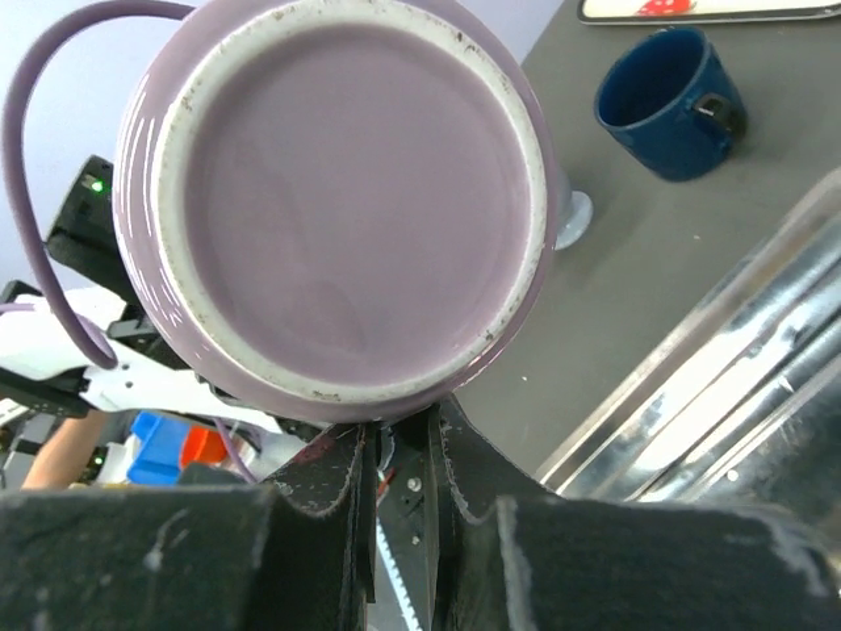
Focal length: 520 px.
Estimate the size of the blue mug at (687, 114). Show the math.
True size ≈ 11.5 cm
Endpoints: (626, 53), (727, 154)
Apparent size = √((727 − 626)² + (154 − 53)²) = 143 px
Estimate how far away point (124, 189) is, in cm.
8.4
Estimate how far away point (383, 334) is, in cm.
9.9
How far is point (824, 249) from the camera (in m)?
0.325
